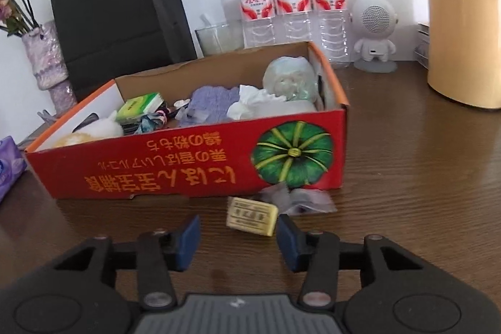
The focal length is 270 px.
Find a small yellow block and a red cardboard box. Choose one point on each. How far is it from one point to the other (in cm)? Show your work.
Small yellow block: at (247, 215), depth ≈ 17.6 cm
Red cardboard box: at (232, 158), depth ≈ 19.7 cm
Difference across the image ≈ 3.9 cm
Depth difference = 19.7 - 17.6 = 2.1 cm
Straight-line distance = √(difference across the image² + depth difference²) = √(3.9² + 2.1²) = 4.4 cm
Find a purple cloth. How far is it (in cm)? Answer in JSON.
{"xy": [214, 101], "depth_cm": 37.0}
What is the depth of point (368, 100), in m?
0.32
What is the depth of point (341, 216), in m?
0.18
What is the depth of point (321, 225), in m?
0.18
